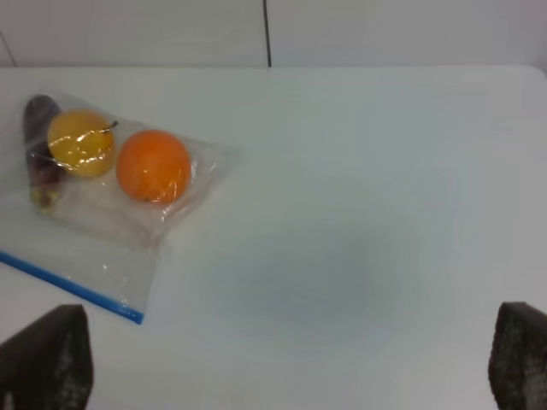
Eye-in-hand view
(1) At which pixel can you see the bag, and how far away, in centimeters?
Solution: [112, 222], 54 centimetres
